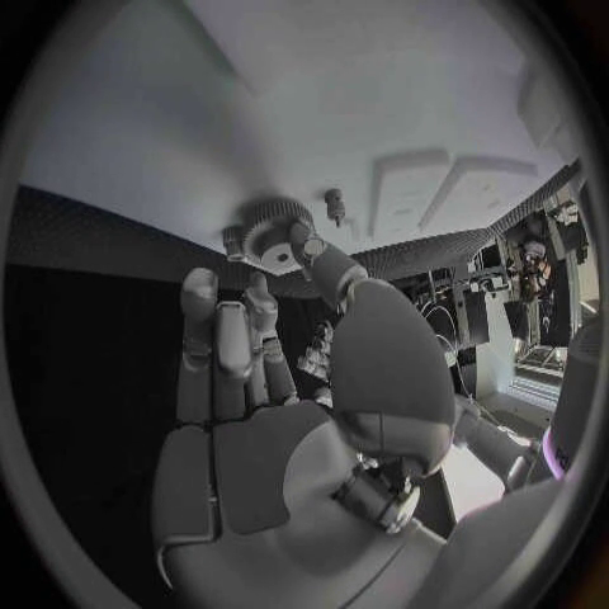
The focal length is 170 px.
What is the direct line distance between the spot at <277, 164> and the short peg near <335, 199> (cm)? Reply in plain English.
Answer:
Measured in 3D, the distance from the spot at <277, 164> to the short peg near <335, 199> is 4.7 centimetres.
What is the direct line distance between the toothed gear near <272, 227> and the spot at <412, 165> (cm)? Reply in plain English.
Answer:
Measured in 3D, the distance from the toothed gear near <272, 227> to the spot at <412, 165> is 10.6 centimetres.
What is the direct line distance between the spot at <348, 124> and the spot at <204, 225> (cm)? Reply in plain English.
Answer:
Measured in 3D, the distance from the spot at <348, 124> to the spot at <204, 225> is 11.8 centimetres.
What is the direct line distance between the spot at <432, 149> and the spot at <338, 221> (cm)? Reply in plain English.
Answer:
Measured in 3D, the distance from the spot at <432, 149> to the spot at <338, 221> is 7.8 centimetres.
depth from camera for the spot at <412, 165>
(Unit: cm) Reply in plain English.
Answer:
In this image, the depth of the spot at <412, 165> is roughly 8.3 centimetres.
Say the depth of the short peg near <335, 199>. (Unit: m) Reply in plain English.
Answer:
From the lens, the short peg near <335, 199> is about 0.112 metres away.
